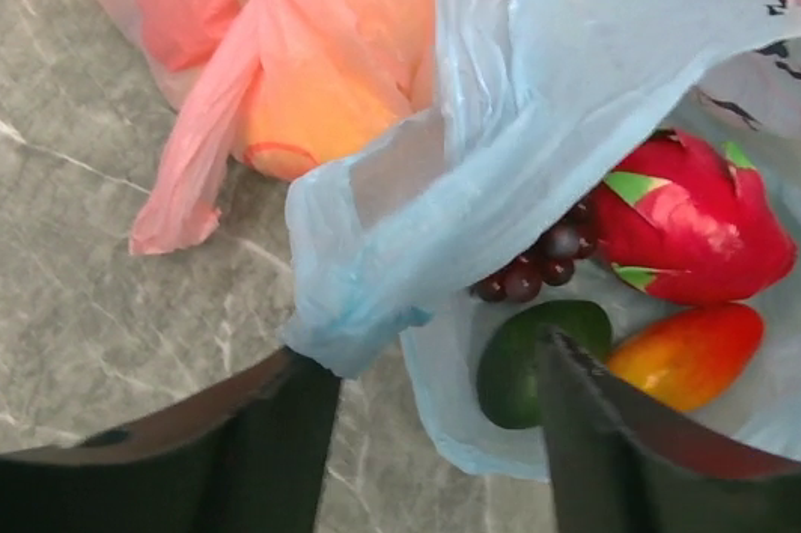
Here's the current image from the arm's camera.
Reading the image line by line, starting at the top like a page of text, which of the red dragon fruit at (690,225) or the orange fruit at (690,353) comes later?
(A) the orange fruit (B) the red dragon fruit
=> (A)
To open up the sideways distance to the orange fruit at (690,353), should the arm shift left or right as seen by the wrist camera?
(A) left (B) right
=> (A)
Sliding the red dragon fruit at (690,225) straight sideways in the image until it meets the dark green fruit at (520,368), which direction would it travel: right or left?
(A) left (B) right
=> (A)
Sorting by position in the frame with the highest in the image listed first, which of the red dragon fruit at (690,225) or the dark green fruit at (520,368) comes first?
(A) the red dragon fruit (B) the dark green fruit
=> (A)
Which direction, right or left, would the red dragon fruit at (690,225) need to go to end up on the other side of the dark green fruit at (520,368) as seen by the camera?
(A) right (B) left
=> (B)
